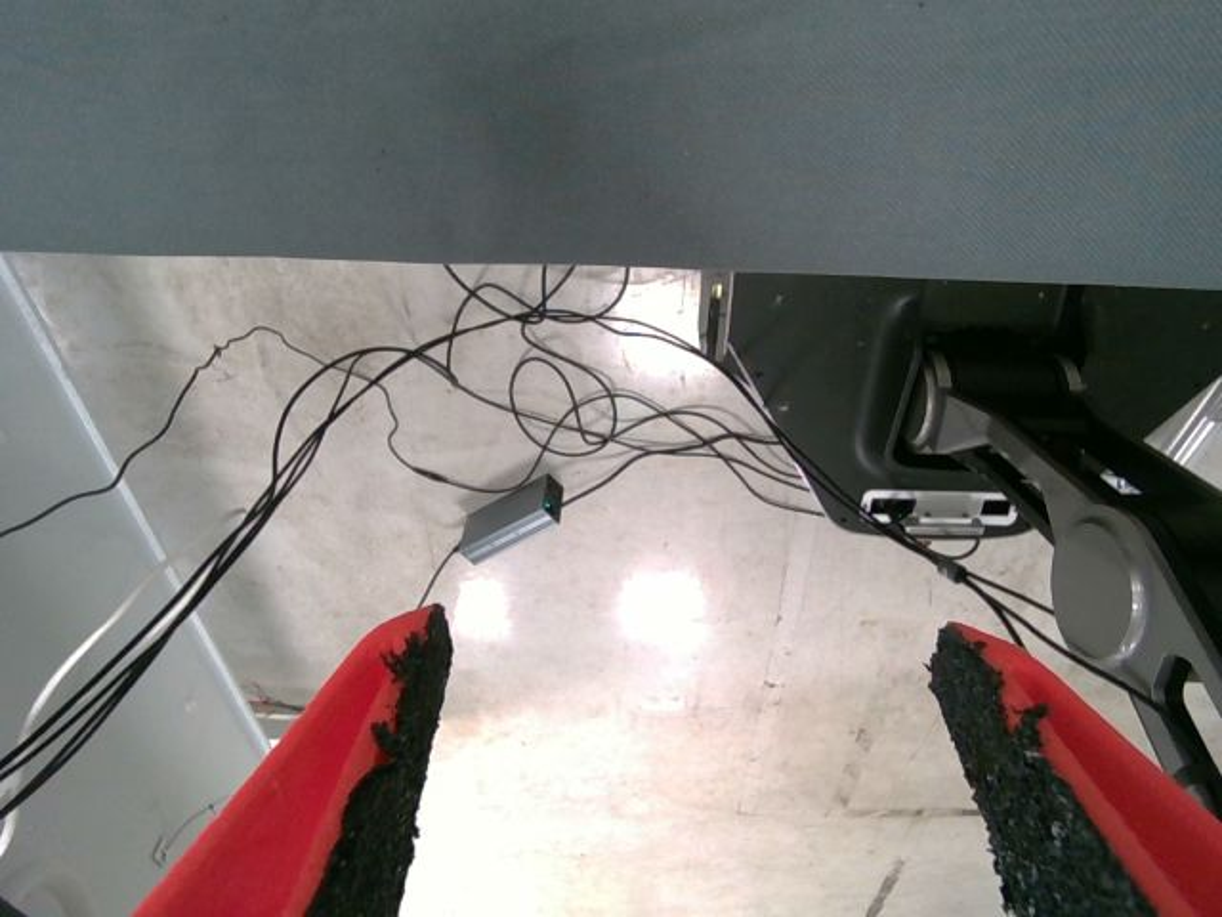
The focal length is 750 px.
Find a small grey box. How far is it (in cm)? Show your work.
Pixel: (527, 511)
Endpoints: (458, 545), (562, 493)
Apparent size = √((562 − 458)² + (545 − 493)²) = 116 px
True size ≈ 22.1 cm
Distance from the camera = focal length × true size / apparent size = 750 × 22.1 / 116 = 142.9 cm
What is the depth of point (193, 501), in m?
1.47
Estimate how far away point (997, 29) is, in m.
0.16
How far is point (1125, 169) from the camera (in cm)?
18.1
